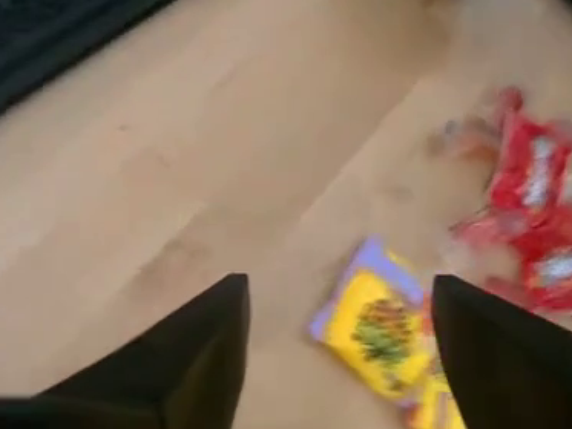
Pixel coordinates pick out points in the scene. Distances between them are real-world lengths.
- How long would a straight line from the spot at pixel (336,147) to the spot at pixel (414,32) be?
- distance from the spot at pixel (336,147) to the spot at pixel (414,32) is roughly 13.2 centimeters
- How long would a straight line from the spot at pixel (321,317) to the spot at pixel (54,83) be?
- distance from the spot at pixel (321,317) to the spot at pixel (54,83) is roughly 20.4 centimeters
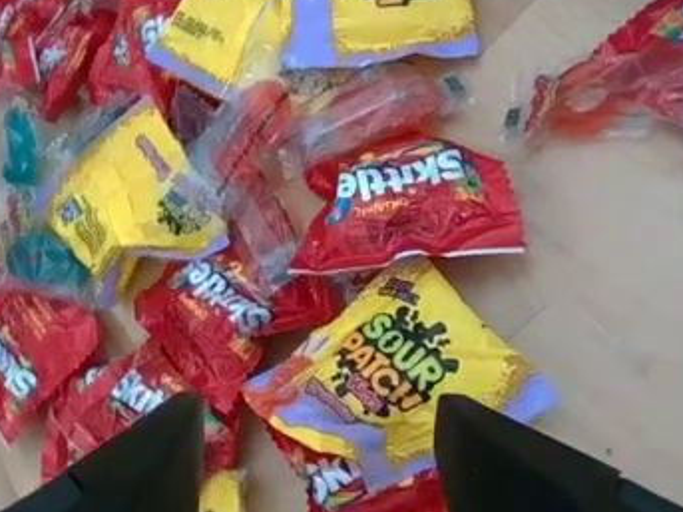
- How long would a straight line from the spot at pixel (317,363) to the spot at pixel (542,321) be?
- distance from the spot at pixel (317,363) to the spot at pixel (542,321) is roughly 7.8 centimeters
- How long would a straight line from the spot at pixel (138,166) to the spot at pixel (263,248) be?
- distance from the spot at pixel (138,166) to the spot at pixel (263,248) is roughly 7.2 centimeters
